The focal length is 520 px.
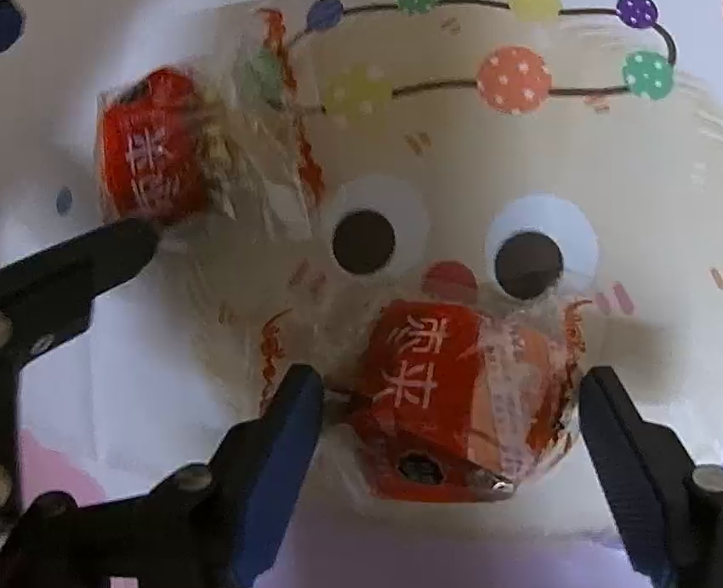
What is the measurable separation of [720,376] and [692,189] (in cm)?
5.1

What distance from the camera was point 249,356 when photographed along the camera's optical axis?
15.3 cm

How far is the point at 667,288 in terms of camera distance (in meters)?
0.117

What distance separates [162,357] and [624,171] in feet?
0.495

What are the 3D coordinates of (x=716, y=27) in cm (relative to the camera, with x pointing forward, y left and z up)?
(11.0, -10.1, 7.6)

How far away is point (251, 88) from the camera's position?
0.154 meters

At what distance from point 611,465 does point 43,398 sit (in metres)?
0.205

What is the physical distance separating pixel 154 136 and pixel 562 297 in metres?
0.117

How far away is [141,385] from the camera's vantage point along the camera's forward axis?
0.167m

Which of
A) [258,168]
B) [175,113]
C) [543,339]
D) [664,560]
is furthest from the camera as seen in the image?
[258,168]

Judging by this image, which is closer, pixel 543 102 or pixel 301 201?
pixel 543 102

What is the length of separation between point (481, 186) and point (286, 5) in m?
0.089

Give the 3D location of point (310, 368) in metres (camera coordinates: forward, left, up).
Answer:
(0.118, 0.012, -0.017)

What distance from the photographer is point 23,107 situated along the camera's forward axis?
0.633 ft

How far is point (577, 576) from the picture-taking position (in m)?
0.124

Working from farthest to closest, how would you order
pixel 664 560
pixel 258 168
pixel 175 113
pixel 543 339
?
pixel 258 168 > pixel 175 113 > pixel 543 339 > pixel 664 560

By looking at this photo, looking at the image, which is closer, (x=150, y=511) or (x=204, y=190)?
(x=150, y=511)

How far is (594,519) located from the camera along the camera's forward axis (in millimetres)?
123

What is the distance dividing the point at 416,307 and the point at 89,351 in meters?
0.128

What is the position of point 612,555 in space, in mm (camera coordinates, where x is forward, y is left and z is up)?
(121, -67, -76)

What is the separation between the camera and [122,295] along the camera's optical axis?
16.8 cm

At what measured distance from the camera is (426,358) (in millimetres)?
109
